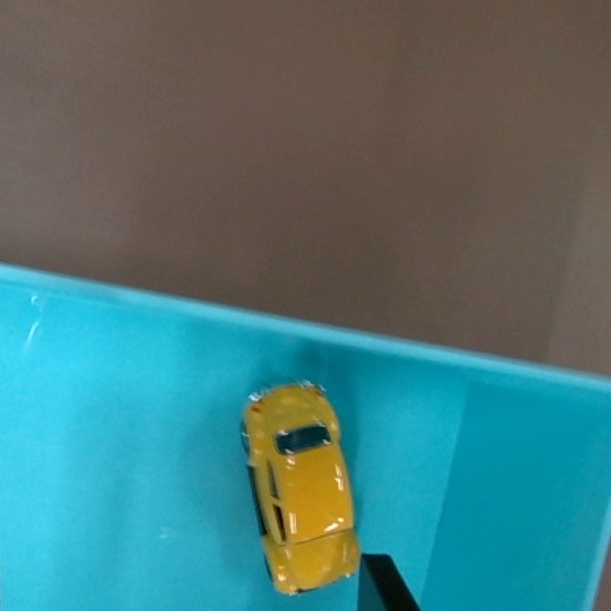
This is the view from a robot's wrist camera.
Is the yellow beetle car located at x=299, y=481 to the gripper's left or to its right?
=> That's right.
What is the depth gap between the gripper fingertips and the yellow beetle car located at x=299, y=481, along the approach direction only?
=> About 3.9 inches along the axis.
